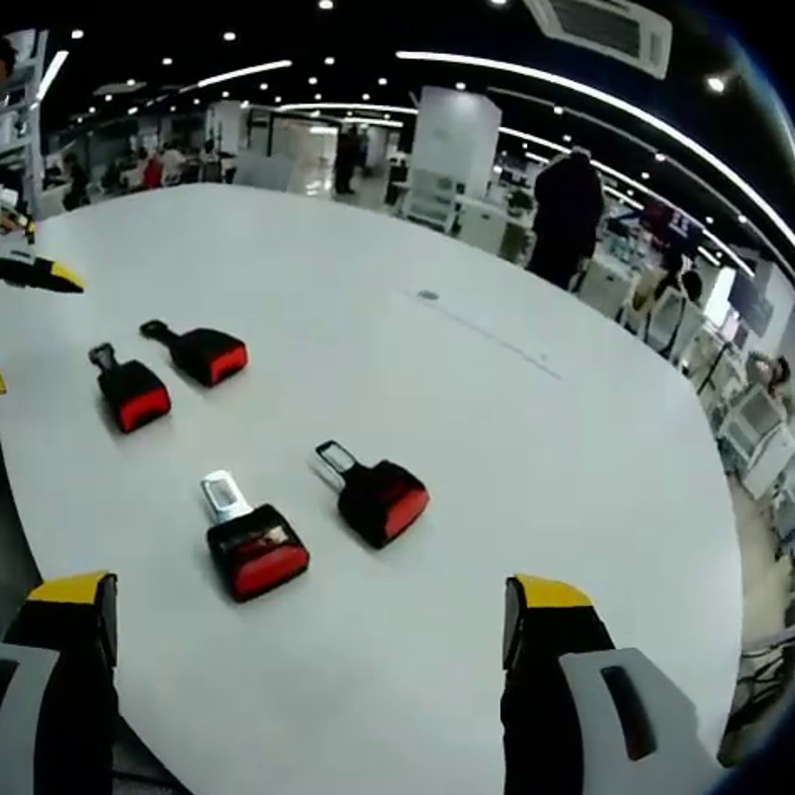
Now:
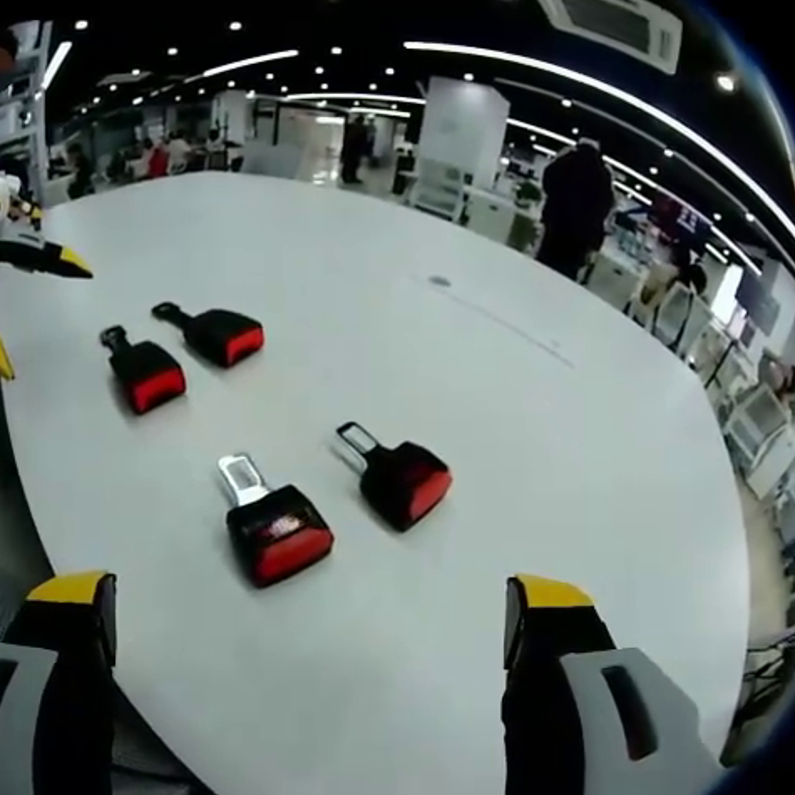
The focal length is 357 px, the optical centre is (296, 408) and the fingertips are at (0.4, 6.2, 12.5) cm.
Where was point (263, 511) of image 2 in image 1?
[241, 529]
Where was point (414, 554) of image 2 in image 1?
[391, 571]
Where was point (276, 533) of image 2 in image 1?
[256, 549]
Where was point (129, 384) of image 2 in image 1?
[116, 404]
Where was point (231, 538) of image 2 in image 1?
[212, 555]
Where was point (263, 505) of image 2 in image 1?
[241, 523]
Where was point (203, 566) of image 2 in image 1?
[186, 581]
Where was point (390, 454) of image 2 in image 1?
[369, 472]
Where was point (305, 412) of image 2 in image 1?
[287, 430]
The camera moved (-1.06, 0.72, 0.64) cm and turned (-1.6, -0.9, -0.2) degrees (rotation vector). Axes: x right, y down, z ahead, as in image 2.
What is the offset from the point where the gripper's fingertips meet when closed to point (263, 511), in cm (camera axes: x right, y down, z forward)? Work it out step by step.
Same point in image 1: (241, 529)
Lens distortion: too large to triangulate
Estimated depth ≈ 19.5 cm
Right of the camera ≈ -1.9 cm
Down from the camera ≈ 5.8 cm
Offset = (right, down, depth) - fingertips = (-1.9, 5.8, 19.5) - (0.4, 6.2, 12.5) = (-2.3, -0.4, 7.0) cm
Between the fingers? no
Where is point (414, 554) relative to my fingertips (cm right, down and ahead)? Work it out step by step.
Same point in image 1: (391, 571)
Lens distortion: too large to triangulate
Estimated depth ≈ 20.8 cm
Right of the camera ≈ 7.6 cm
Down from the camera ≈ 9.5 cm
Offset = (right, down, depth) - fingertips = (7.6, 9.5, 20.8) - (0.4, 6.2, 12.5) = (7.2, 3.3, 8.3) cm
Between the fingers? no
